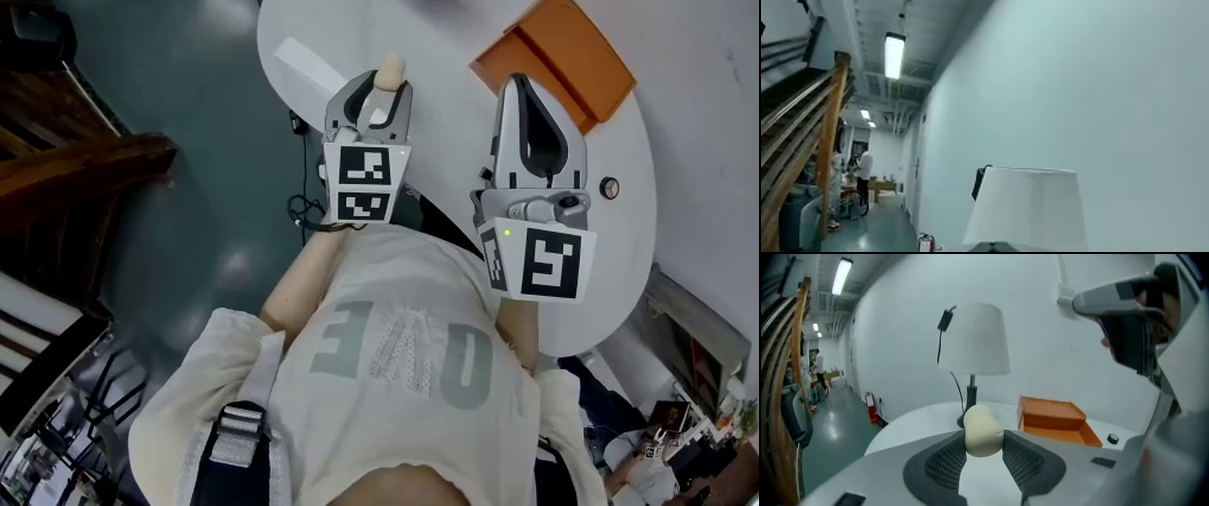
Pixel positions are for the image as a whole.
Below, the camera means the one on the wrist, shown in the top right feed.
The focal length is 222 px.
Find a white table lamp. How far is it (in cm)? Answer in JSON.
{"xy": [1024, 208], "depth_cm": 26.2}
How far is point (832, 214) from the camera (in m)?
2.609
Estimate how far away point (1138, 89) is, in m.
0.416
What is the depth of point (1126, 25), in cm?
45.0
